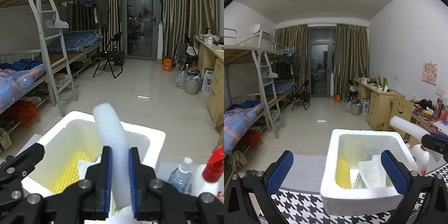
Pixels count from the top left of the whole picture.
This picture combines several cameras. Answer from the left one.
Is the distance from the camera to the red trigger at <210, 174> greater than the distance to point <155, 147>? no
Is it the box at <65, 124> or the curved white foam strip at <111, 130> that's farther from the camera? the box
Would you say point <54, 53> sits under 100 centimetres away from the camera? no
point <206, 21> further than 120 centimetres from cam yes
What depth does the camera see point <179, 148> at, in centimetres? 142.6 centimetres or so.
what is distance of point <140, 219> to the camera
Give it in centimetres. I'd say 6.6 centimetres.
